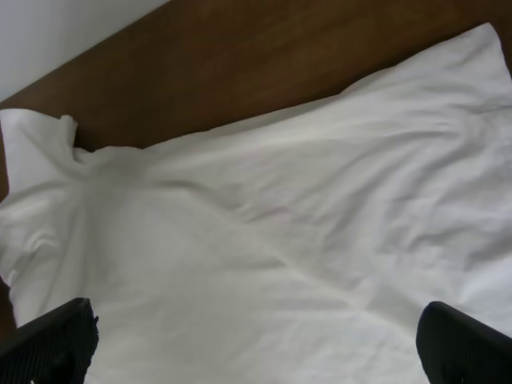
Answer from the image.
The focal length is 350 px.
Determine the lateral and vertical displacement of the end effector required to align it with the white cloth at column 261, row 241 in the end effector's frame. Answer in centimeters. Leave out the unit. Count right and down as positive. 0.3, 11.2
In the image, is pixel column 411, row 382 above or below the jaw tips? below
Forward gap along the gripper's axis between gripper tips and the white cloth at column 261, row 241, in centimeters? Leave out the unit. 21.2
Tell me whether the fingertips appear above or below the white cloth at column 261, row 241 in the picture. below
